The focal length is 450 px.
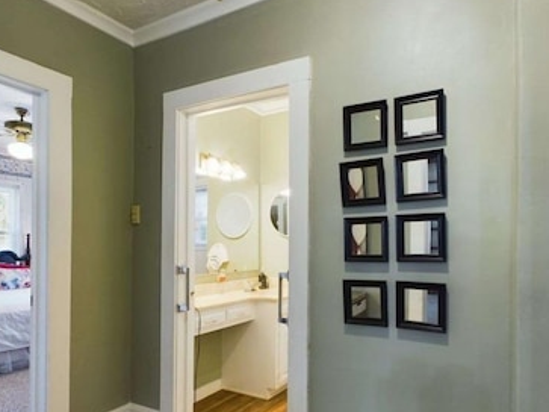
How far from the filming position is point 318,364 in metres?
2.01

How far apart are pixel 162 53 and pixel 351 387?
6.72ft

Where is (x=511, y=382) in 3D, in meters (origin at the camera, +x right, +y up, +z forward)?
(0.86, -0.64, 1.57)

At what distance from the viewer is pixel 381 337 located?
6.09 ft

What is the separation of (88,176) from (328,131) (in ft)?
4.42

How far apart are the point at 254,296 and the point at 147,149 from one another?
139cm

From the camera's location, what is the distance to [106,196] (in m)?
2.60

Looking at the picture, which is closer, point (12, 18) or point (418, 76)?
point (418, 76)

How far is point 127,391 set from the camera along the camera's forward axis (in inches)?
105

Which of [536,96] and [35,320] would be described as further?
[35,320]

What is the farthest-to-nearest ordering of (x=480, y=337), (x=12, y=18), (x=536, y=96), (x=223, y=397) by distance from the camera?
(x=223, y=397), (x=12, y=18), (x=480, y=337), (x=536, y=96)

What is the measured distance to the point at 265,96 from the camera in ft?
7.49

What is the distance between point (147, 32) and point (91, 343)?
1.77 metres

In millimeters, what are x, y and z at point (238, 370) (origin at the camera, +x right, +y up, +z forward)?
(-271, -1263, 3448)

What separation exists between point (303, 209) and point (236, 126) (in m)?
2.08

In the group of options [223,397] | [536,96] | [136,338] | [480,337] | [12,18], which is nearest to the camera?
[536,96]

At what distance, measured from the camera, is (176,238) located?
2.52 meters

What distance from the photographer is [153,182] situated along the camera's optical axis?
104 inches

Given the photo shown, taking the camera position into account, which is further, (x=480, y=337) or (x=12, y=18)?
(x=12, y=18)

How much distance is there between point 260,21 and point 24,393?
3.18 m

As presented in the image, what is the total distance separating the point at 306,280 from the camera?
204cm

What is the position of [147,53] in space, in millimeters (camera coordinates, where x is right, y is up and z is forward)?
(-737, 887, 2723)

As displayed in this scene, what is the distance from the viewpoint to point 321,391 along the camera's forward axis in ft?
6.55
